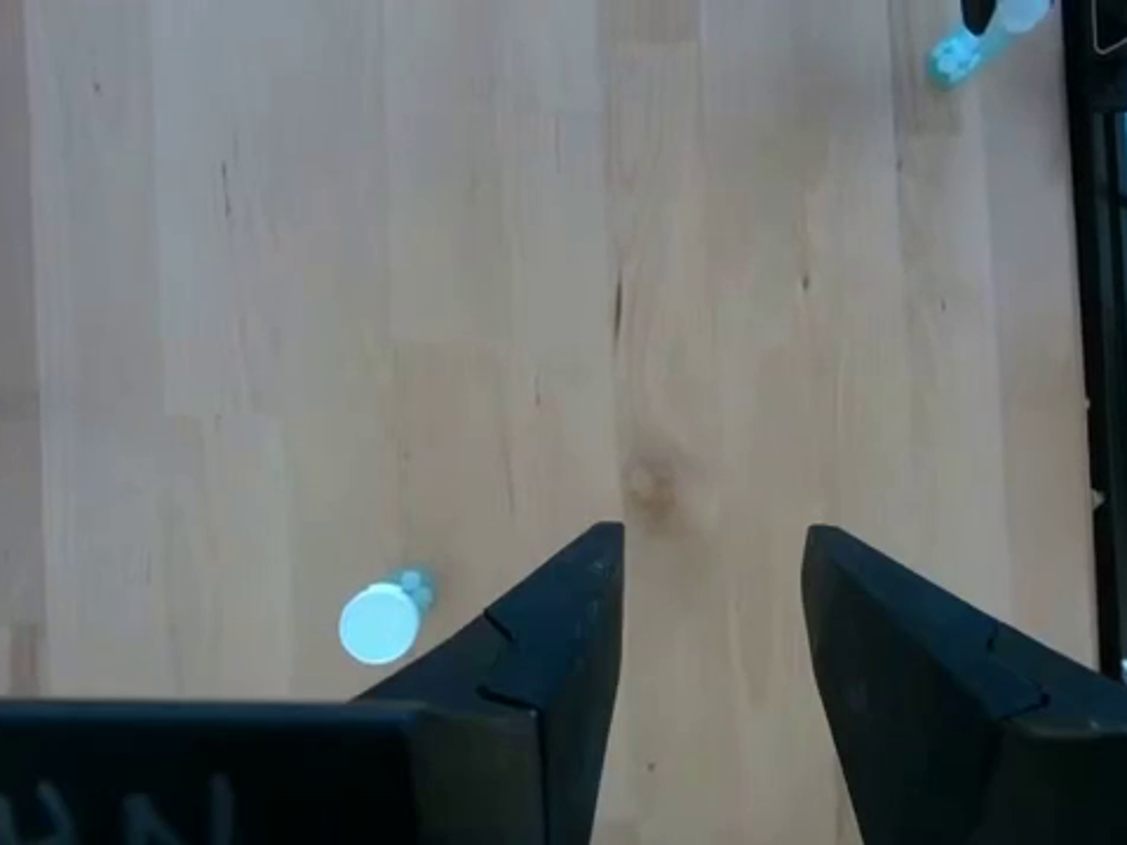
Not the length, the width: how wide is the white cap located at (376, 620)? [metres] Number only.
0.03

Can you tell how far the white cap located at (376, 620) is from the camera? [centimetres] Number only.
27

